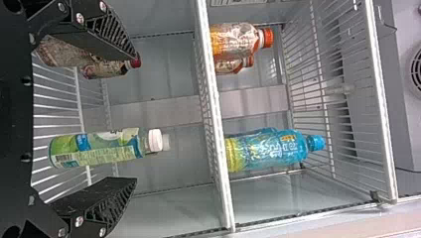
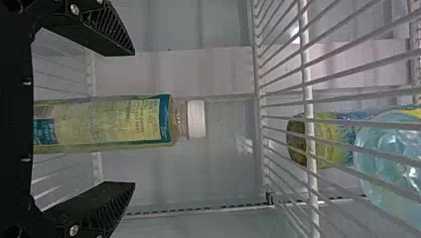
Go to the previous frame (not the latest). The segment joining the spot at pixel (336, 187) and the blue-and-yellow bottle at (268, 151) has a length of 0.235 metres.
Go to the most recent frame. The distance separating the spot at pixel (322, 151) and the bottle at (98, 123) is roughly 0.216 metres.
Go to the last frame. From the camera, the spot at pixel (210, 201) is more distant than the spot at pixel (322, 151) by 0.161 metres.
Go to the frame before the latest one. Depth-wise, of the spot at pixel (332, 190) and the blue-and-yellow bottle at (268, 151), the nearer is the blue-and-yellow bottle at (268, 151).
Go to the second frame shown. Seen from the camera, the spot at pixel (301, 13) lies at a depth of 0.204 metres.
